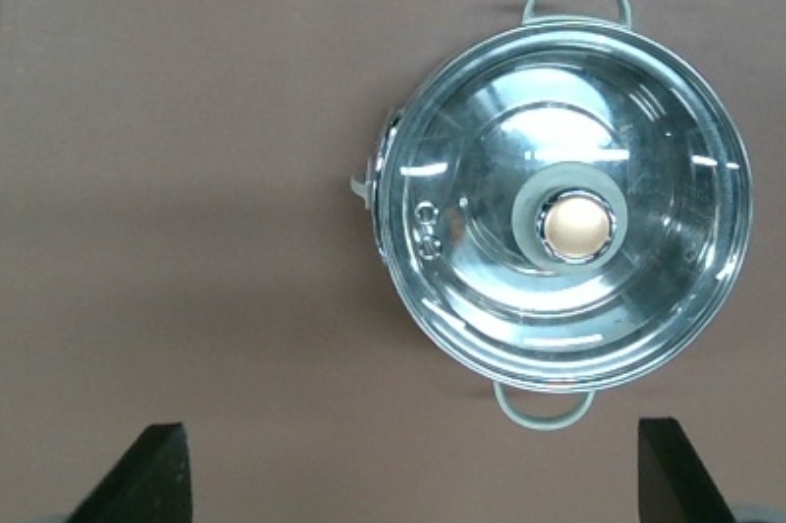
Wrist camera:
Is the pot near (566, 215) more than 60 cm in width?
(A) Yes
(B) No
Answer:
B
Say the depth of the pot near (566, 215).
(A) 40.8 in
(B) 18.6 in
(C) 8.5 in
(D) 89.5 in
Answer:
B
